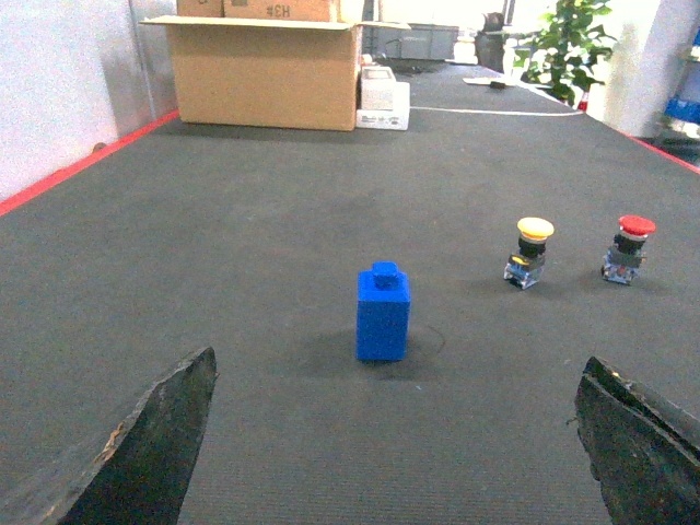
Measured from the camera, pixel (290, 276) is 54 cm away.
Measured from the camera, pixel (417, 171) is 91 cm away.
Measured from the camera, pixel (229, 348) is 43 cm away.
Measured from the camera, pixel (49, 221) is 66 cm away.
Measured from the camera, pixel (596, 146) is 114 cm away.
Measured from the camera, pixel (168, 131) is 110 cm away.
